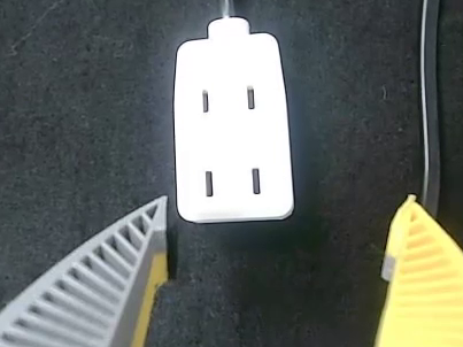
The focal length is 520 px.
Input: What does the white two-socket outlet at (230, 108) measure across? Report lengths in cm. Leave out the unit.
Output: 2.9
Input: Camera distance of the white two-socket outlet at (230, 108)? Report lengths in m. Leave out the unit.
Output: 0.133
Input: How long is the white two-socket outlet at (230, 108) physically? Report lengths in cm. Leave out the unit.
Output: 5.6
